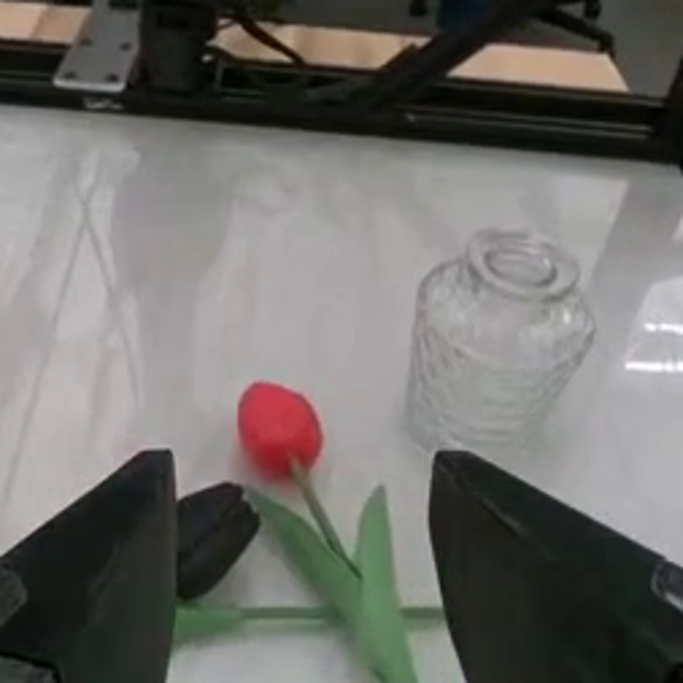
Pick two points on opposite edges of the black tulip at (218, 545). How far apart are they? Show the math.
Actual span: about 3.6 cm
Edges: (218, 484), (218, 581)
Apparent span = 581 - 484 = 97 px
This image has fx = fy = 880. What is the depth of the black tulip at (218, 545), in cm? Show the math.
Depth = focal length * actual span / apparent span = 880 * 3.6 / 97 = 32.7 cm
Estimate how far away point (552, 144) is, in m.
0.61
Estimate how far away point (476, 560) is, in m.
0.09
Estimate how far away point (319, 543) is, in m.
0.35
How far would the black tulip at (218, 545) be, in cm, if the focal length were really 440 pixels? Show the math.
Depth = focal length * actual span / apparent span = 440 * 3.6 / 97 = 16.3 cm
